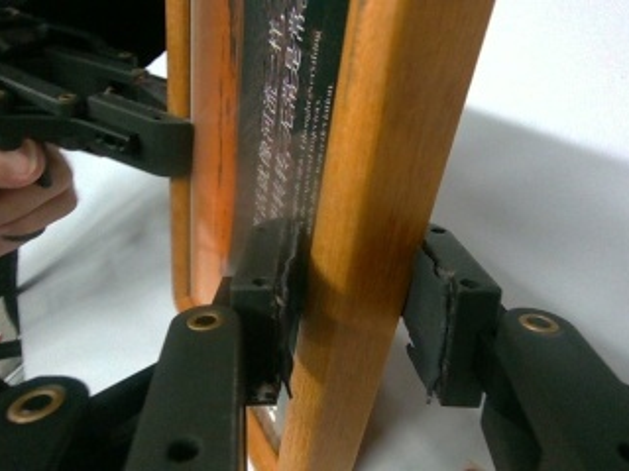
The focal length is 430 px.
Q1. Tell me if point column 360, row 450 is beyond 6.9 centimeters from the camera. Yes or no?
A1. Yes

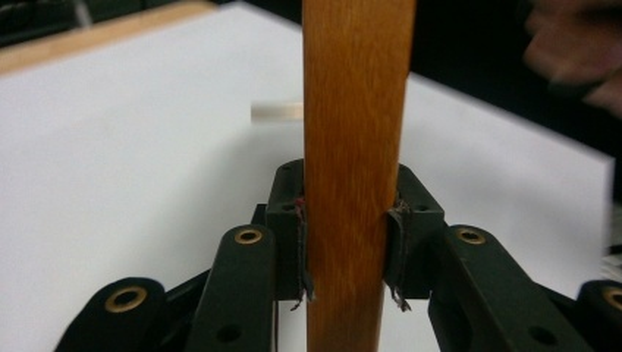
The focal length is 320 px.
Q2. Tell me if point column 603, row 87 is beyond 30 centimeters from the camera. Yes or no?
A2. No

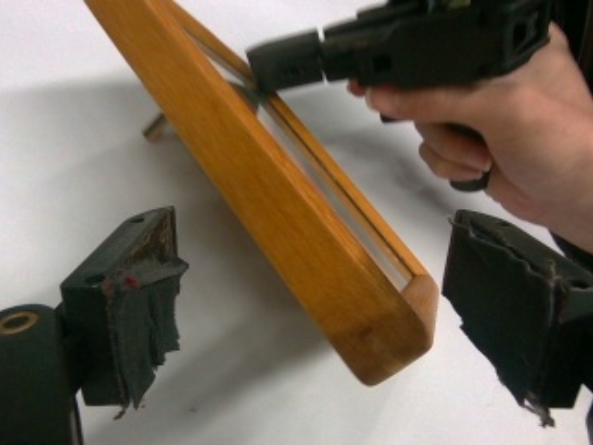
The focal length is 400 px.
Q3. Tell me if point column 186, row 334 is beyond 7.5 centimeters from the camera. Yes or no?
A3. Yes

